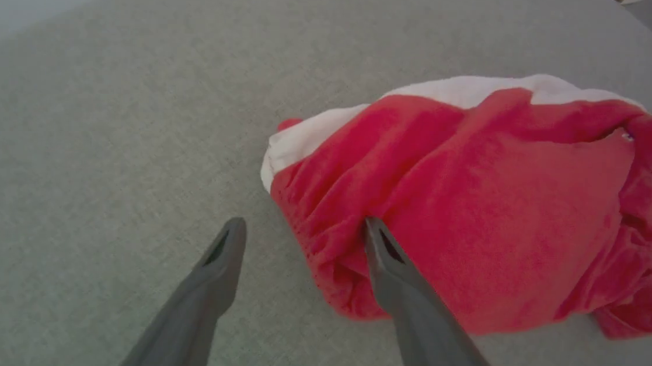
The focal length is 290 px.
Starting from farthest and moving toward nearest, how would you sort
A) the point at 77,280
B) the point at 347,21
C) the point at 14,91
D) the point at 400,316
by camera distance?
the point at 347,21 → the point at 14,91 → the point at 77,280 → the point at 400,316

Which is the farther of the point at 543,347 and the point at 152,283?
the point at 543,347

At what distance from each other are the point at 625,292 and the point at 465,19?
0.796 feet

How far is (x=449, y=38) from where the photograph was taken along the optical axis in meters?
0.25

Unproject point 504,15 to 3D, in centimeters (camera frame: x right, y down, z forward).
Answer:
(17.6, -16.6, 28.4)

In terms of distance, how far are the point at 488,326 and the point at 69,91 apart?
0.25 metres

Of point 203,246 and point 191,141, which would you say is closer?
point 203,246

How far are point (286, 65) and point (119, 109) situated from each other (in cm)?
10.7

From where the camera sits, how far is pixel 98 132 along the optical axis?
0.15 meters

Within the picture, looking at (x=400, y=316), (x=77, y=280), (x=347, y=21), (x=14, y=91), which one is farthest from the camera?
(x=347, y=21)

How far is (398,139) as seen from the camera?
0.371ft

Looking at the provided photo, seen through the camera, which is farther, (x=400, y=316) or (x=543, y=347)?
(x=543, y=347)

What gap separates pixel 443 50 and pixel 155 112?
21.9 centimetres

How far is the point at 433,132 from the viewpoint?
119 millimetres

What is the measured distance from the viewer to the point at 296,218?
117mm

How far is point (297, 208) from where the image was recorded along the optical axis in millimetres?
116

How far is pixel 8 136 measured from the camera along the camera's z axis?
0.14m

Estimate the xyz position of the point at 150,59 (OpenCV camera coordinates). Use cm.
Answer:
(-11.6, -8.2, 18.3)

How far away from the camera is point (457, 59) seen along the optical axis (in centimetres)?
23.6

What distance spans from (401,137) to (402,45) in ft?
0.50

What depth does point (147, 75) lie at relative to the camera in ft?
0.58

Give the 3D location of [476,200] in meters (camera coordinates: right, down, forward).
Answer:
(0.059, 0.007, 0.114)

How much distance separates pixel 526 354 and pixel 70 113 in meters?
0.29
